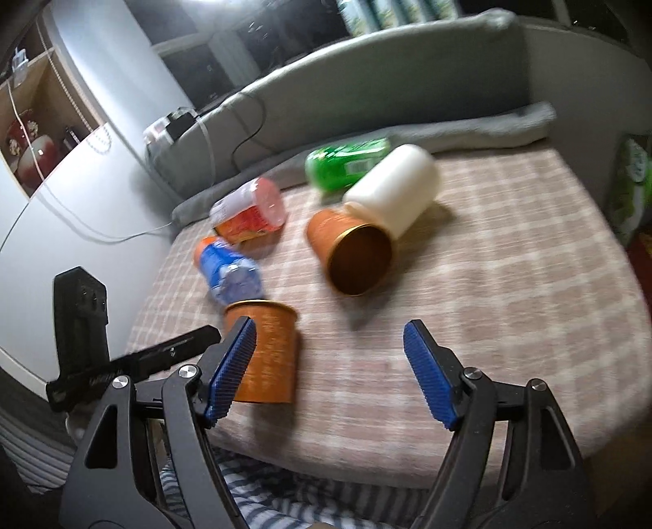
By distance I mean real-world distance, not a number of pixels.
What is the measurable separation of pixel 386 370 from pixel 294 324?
0.090 m

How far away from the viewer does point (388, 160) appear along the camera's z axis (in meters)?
0.251

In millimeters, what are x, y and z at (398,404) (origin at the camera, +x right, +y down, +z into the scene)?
(55, 114, 166)

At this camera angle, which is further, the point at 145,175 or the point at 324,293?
the point at 145,175

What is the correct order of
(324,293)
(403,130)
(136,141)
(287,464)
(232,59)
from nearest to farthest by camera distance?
(287,464) → (324,293) → (403,130) → (136,141) → (232,59)

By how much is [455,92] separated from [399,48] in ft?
0.364

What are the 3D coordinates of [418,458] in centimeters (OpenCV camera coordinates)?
(6.6, 14.7, 13.0)

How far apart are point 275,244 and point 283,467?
11.58 inches

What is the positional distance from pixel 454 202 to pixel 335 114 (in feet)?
0.811

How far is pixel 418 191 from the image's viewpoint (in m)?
0.236

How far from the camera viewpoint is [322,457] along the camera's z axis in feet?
0.520

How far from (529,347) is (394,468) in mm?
139

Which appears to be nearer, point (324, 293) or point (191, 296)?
point (324, 293)

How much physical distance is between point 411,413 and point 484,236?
0.184m

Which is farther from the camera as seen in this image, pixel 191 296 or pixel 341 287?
pixel 191 296

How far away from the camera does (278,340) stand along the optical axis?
0.199 metres

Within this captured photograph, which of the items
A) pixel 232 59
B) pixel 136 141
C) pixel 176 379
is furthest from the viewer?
pixel 232 59

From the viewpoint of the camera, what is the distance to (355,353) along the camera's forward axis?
21.0 centimetres

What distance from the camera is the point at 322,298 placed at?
0.265 m

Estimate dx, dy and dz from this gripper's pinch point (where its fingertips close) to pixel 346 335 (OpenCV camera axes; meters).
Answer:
(0.017, 0.036, 0.096)

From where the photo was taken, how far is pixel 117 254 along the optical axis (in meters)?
0.467

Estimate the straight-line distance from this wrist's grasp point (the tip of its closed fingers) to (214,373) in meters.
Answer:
0.068

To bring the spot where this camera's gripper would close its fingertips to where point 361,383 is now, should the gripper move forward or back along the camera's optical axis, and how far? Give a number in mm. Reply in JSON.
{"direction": "forward", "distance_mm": 61}

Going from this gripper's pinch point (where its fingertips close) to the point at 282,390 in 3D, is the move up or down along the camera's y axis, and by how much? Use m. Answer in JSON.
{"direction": "down", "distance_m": 0.073}

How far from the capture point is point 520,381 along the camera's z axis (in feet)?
0.424

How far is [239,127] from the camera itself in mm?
419

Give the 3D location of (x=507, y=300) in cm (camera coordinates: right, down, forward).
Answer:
(15.3, 3.7, 17.3)
